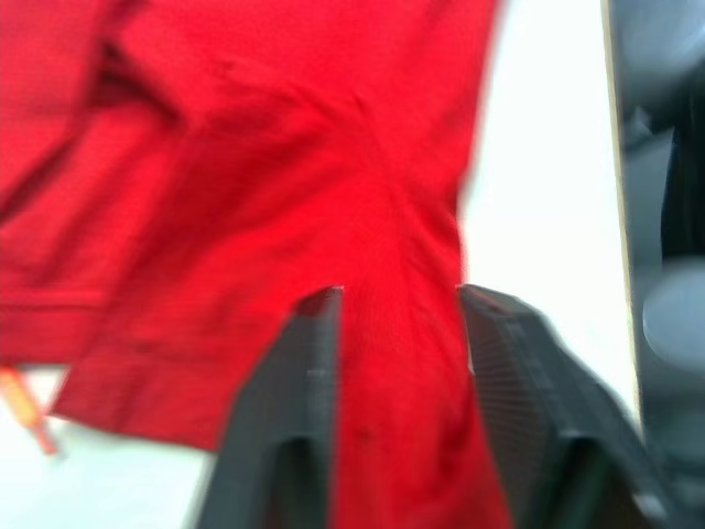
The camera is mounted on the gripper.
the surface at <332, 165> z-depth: 14.4 centimeters
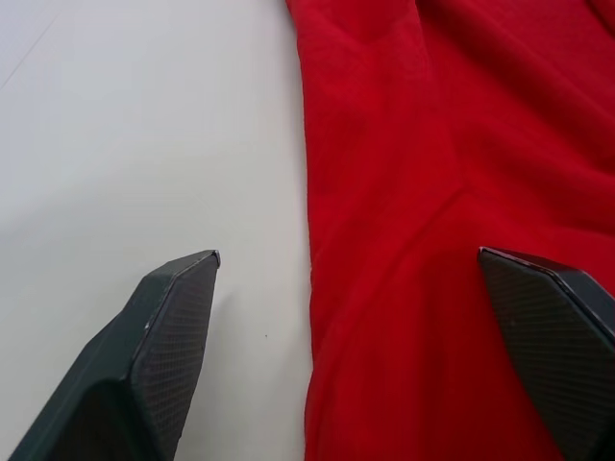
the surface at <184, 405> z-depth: 7.4 centimeters
